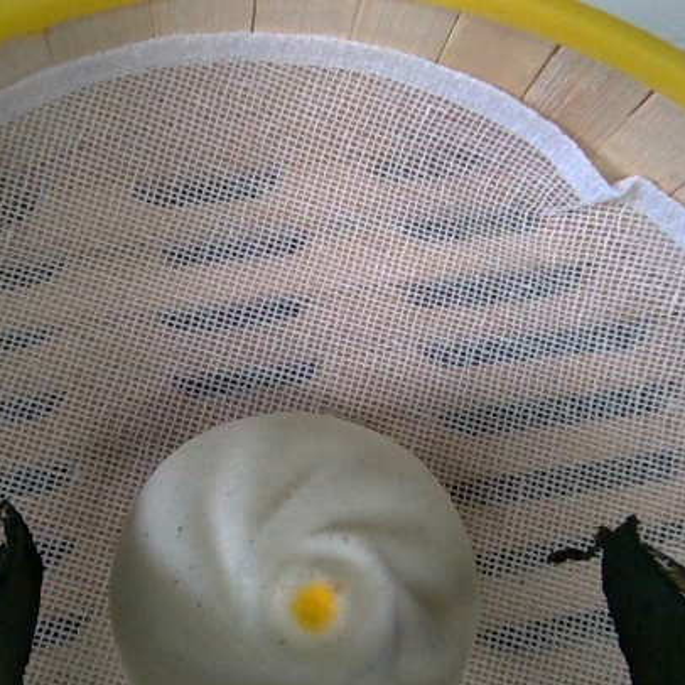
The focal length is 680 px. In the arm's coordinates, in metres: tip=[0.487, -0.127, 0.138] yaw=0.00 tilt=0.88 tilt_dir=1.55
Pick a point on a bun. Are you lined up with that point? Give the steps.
Bun: at (294, 598)
Going straight down, the gripper lands at: (314, 556)
Gap right in the picture ~ -0.005 m
Gap up in the picture ~ -0.008 m
Picture right, in the arm's axes = (cos(yaw), sin(yaw)) = (cos(0.00), sin(0.00)) = (1.000, 0.000)
Picture up, in the arm's axes = (-sin(yaw), cos(yaw)) = (0.000, 1.000)
Move = gap right * picture right + gap up * picture up = -0.005 * (1.000, 0.000) + (-0.008) * (0.000, 1.000) = (-0.005, -0.008) m
New position = tip + move = (0.487, -0.127) + (-0.005, -0.008) = (0.482, -0.135) m
Distance to move = sqrt((-0.005)**2 + (-0.008)**2) = 0.009 m
Lined up (within 0.02 m)? 0.009 < 0.02, so yes
